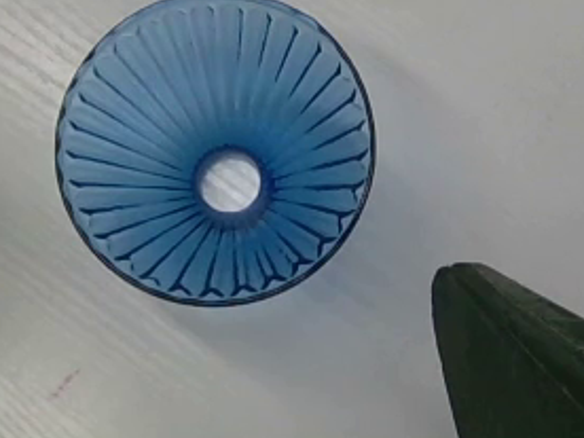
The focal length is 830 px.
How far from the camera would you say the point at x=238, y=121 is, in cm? The depth is 30.1 centimetres.
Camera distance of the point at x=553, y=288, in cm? Roughly 31.8 centimetres.
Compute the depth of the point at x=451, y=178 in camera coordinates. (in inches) Approximately 12.7 inches.
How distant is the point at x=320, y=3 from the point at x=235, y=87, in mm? I get 69 millimetres.
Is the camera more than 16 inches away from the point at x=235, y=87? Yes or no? no
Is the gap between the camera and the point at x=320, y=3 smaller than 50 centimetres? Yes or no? yes
